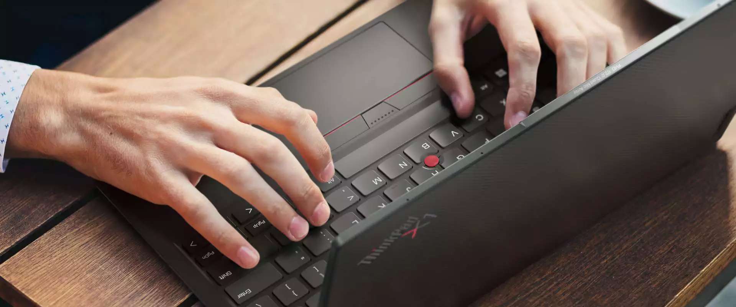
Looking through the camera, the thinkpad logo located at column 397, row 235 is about 0.507 meters away.
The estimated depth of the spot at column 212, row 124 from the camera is 0.670 meters.
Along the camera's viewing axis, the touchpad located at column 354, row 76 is 0.739 meters out.
